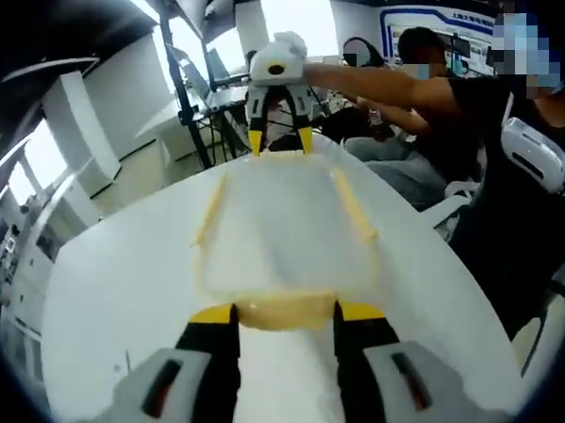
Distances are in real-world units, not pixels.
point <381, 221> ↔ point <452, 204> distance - 0.309 m
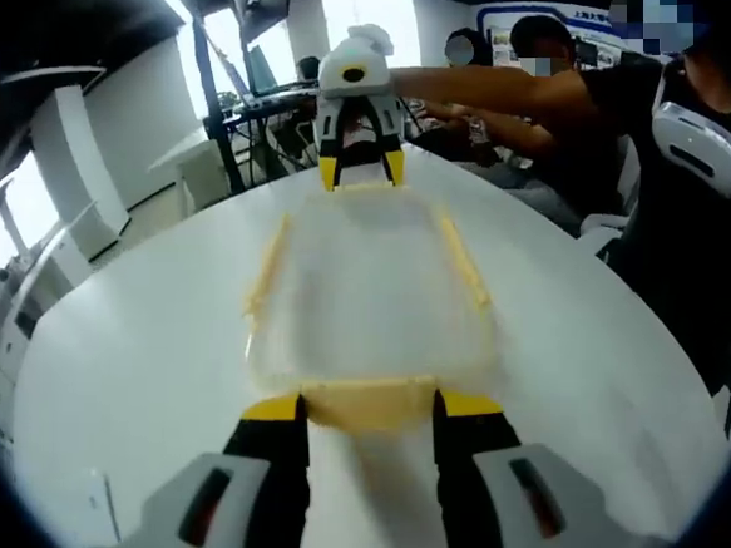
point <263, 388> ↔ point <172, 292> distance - 0.207 m
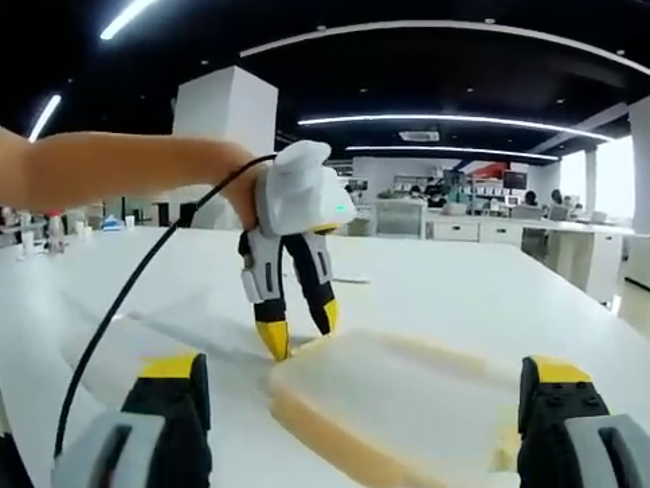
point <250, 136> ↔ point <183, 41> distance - 1.550 m
